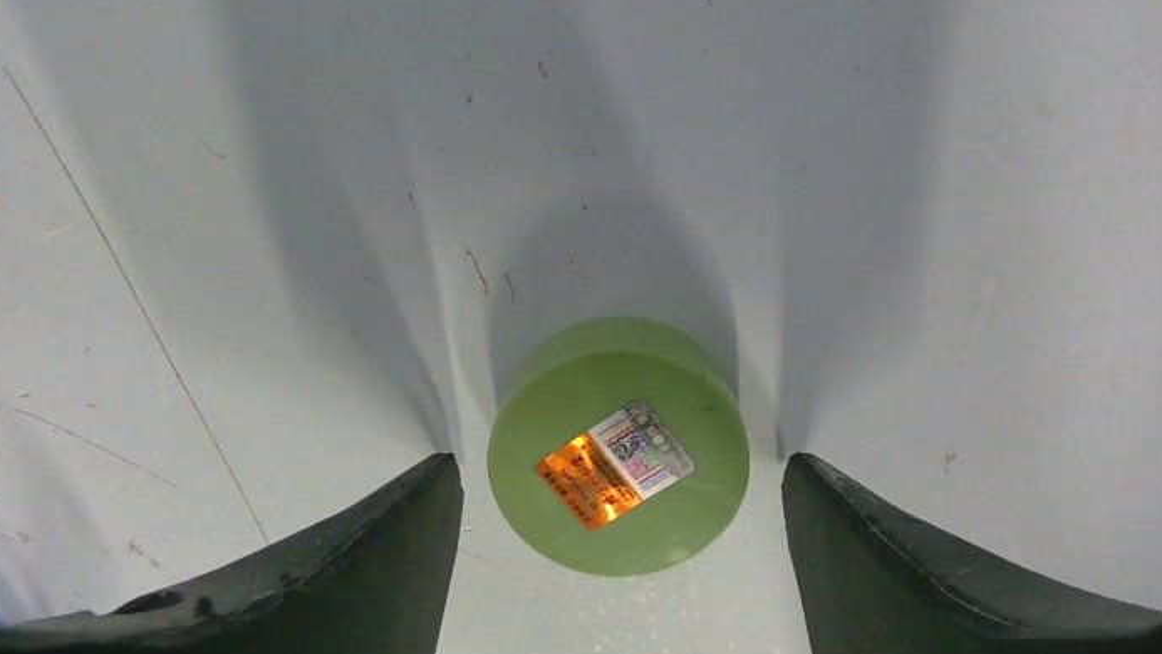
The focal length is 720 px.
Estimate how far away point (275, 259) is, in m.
0.137
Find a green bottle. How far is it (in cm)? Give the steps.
Location: (616, 458)
Edge pixels: (492, 483), (739, 412)
Size in pixels = √((739 - 492)² + (483 - 412)²) = 257 px
True size ≈ 4.7 cm
Distance = focal length × true size / size in pixels = 720 × 4.7 / 257 = 13.2 cm
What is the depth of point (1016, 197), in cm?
13.3
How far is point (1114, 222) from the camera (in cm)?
13.4
